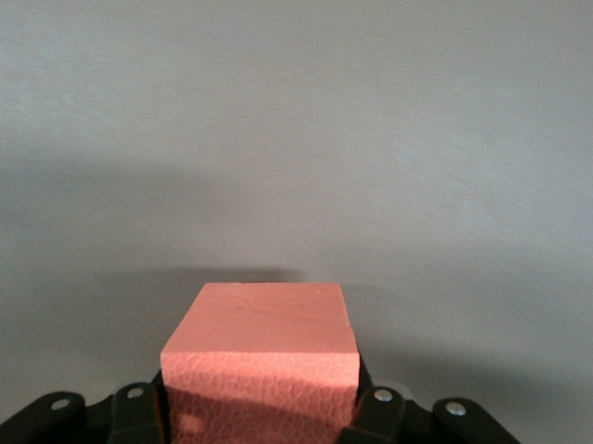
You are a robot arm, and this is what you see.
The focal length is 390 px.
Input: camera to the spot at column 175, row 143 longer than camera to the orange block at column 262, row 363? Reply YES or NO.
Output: YES
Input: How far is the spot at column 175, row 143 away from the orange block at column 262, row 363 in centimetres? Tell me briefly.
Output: Around 12.2 centimeters.
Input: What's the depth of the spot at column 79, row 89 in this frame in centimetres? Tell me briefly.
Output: Around 18.6 centimeters.
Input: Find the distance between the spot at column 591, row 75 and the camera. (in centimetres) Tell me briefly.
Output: Close to 20.2 centimeters.
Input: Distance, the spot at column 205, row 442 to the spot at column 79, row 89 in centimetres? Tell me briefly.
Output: Roughly 16.9 centimeters.
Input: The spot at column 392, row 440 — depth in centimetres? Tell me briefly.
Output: It's about 8.9 centimeters away.
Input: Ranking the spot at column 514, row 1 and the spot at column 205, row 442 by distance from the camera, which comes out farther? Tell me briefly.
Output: Farther: the spot at column 514, row 1
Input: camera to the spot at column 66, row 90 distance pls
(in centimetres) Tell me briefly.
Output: Roughly 18.6 centimeters.
